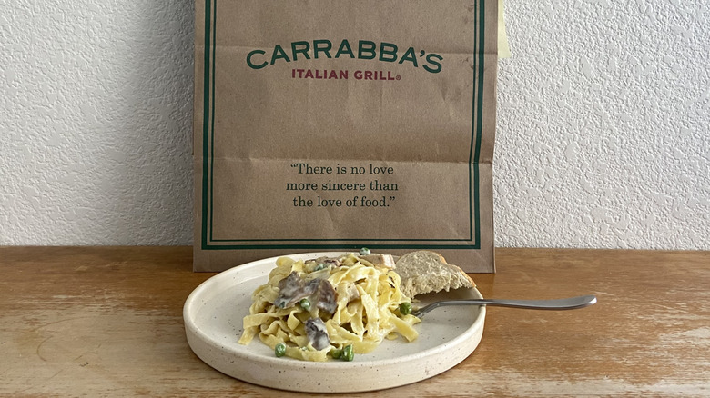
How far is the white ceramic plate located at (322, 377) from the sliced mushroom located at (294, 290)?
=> About 93 millimetres
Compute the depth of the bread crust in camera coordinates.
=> About 847 millimetres
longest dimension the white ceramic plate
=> About 208 millimetres
